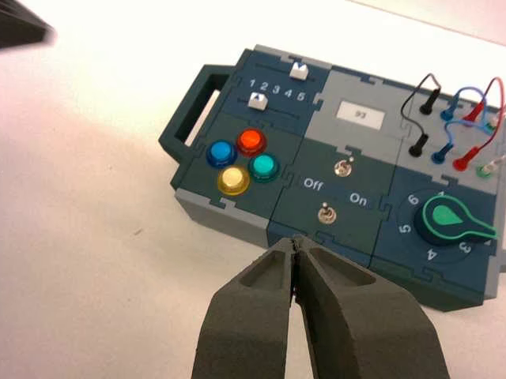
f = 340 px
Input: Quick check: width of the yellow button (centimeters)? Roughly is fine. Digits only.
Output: 3
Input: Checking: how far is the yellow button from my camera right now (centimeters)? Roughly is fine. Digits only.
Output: 34
